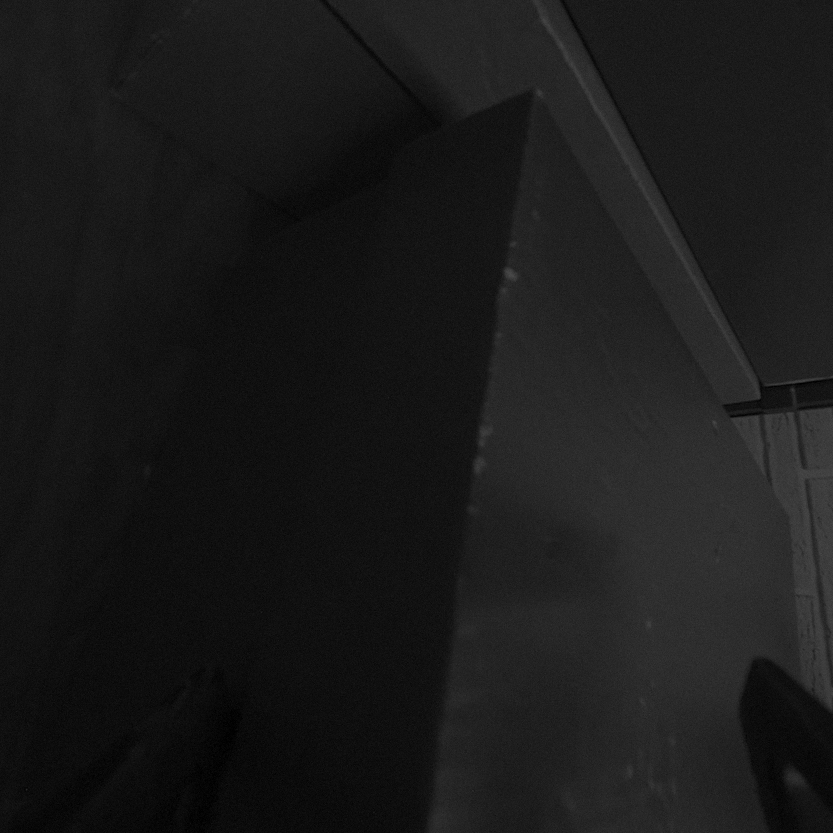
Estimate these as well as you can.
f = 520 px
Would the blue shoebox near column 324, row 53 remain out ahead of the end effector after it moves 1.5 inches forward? yes
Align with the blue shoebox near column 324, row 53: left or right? left
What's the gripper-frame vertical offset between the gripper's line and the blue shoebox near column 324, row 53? 3.8 inches up
